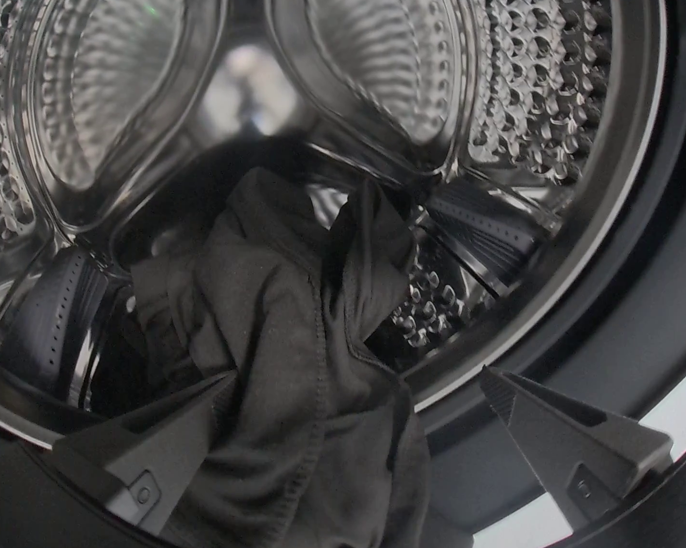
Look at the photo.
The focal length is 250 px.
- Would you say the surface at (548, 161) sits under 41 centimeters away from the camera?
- yes
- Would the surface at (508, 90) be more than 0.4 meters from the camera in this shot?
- no
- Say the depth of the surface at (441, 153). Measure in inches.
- about 11.3 inches
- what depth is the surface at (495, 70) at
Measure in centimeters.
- about 18.6 centimeters
